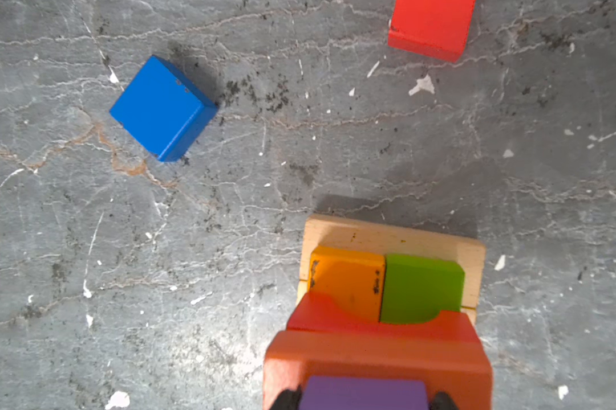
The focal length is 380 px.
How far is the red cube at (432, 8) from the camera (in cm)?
14.5
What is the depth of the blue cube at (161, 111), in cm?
15.4
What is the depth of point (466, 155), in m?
0.167
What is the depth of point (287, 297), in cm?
17.6
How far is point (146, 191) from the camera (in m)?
0.176
